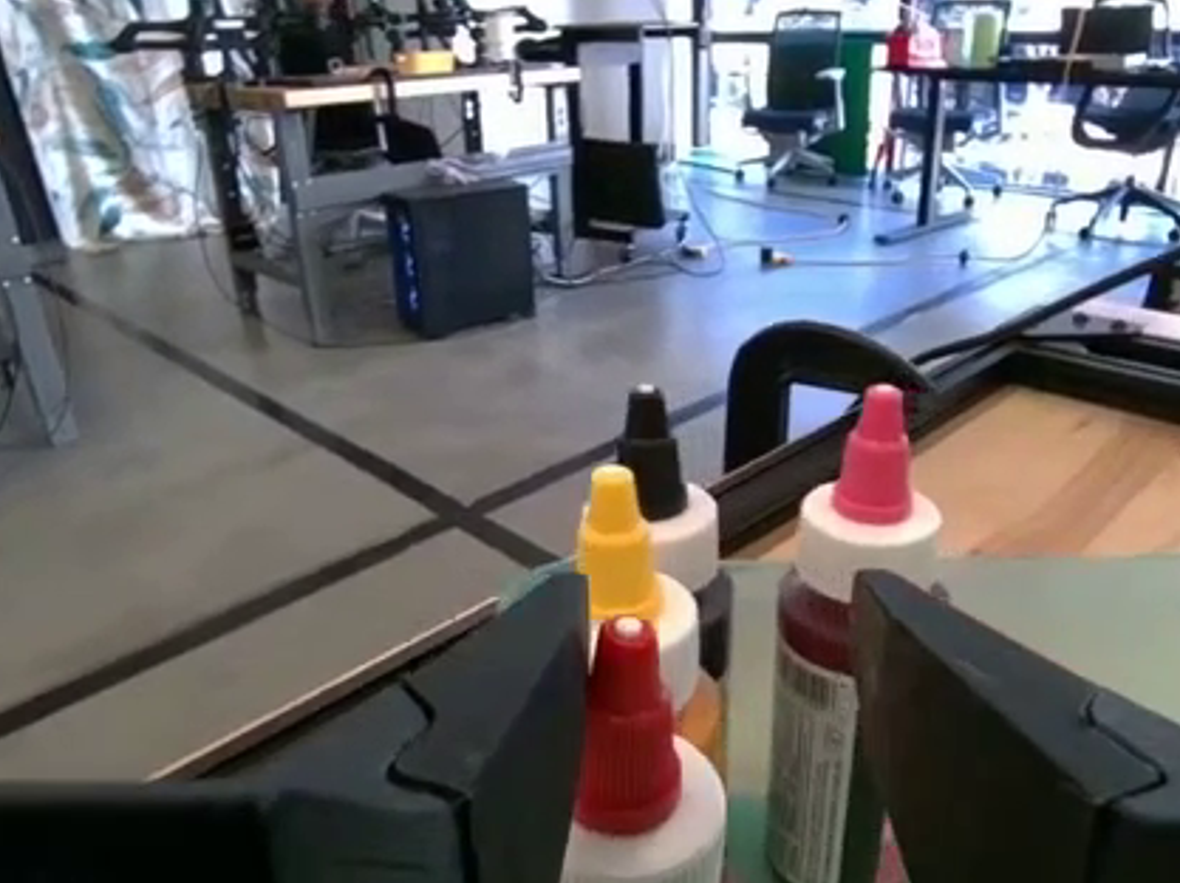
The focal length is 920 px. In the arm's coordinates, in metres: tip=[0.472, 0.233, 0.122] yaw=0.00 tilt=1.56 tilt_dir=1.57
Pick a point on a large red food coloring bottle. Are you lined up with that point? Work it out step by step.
Large red food coloring bottle: pixel (867, 516)
Spot straight below the gripper: (719, 846)
Error right in the image: about 0.032 m
Error up in the image: about 0.063 m
Image right, in the arm's axes = (cos(yaw), sin(yaw)) = (cos(0.00), sin(0.00)) = (1.000, 0.000)
Image up, in the arm's axes = (-sin(yaw), cos(yaw)) = (0.000, 1.000)
Move = error right * image right + error up * image up = 0.032 * (1.000, 0.000) + 0.063 * (0.000, 1.000) = (0.032, 0.063) m
Goal = tip + move = (0.472, 0.233) + (0.032, 0.063) = (0.504, 0.296) m
Length of the move = sqrt(0.032^2 + 0.063^2) = 0.071 m
Lined up (within 0.02 m)? 0.071 >= 0.02, so no
